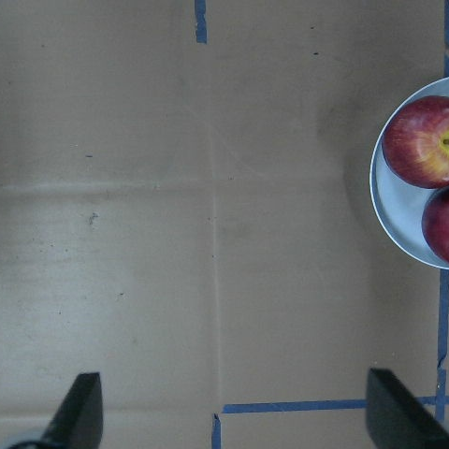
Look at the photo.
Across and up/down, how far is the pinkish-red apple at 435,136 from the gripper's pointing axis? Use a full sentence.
The sideways and vertical offset from the gripper's axis to the pinkish-red apple at 435,136 is 17.8 cm to the right and 11.0 cm up.

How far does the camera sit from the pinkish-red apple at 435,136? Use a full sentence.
The pinkish-red apple at 435,136 lies at roughly 35.1 cm from the camera.

